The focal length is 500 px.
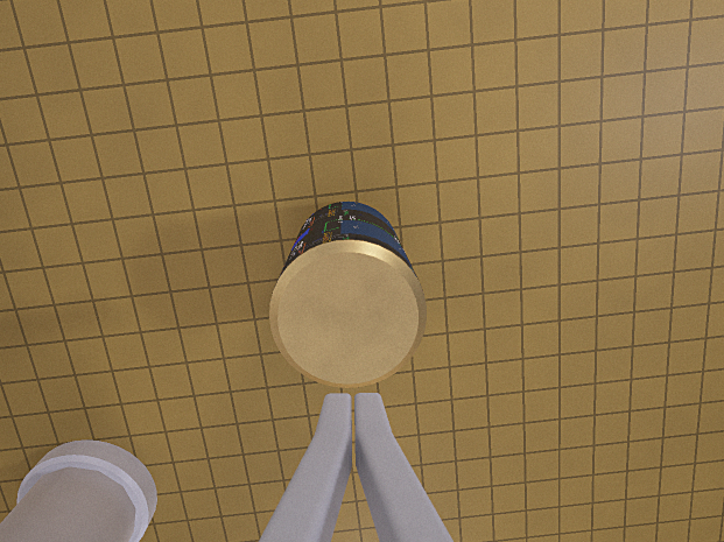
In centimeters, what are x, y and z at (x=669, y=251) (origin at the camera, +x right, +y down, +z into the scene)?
(20.2, -1.3, 33.1)

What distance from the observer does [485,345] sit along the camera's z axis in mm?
345

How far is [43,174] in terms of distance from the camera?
0.305 m

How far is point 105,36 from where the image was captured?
0.286m

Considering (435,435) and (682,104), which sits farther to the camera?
(435,435)

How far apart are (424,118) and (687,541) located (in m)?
0.386

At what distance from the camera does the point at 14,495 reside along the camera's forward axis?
1.199 ft

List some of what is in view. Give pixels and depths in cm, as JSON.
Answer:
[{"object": "can", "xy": [348, 298], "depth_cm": 20.4}]

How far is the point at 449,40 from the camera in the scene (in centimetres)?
29.2

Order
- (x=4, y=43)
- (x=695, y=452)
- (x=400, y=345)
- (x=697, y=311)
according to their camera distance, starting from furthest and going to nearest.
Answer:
(x=695, y=452)
(x=697, y=311)
(x=4, y=43)
(x=400, y=345)

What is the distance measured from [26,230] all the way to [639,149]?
0.385 meters

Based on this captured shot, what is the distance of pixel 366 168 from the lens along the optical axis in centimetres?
31.0

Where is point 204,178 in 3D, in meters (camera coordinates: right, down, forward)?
(-0.097, -0.056, 0.309)

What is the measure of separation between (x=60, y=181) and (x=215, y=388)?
16.4 centimetres

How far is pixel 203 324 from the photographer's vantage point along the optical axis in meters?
0.334

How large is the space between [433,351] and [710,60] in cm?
24.4

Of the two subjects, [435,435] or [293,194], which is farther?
[435,435]

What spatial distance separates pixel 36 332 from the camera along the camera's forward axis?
0.332 metres
